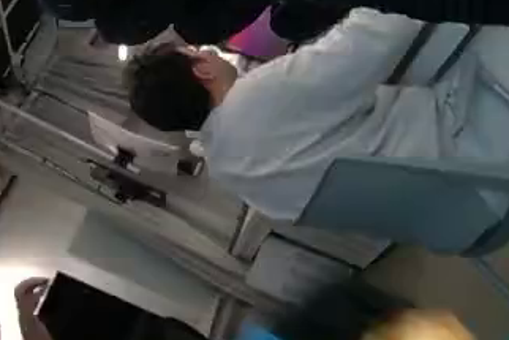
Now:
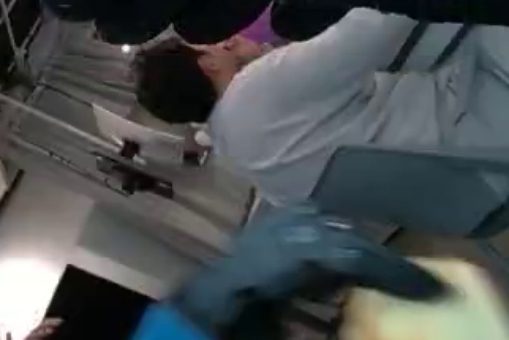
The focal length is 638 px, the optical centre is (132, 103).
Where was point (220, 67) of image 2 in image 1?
[216, 75]
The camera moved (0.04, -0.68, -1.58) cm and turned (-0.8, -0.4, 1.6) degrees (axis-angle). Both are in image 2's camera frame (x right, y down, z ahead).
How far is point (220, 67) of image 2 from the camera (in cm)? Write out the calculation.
Same point in image 1: (216, 75)
Lens distortion: small
Without the rotation = (216, 75) rotated by (0.8, 0.4, -1.6) degrees = (220, 64)
Shift in y = 64 - 67 = -3 px, too small to triangulate
Estimated depth ≈ 131.5 cm
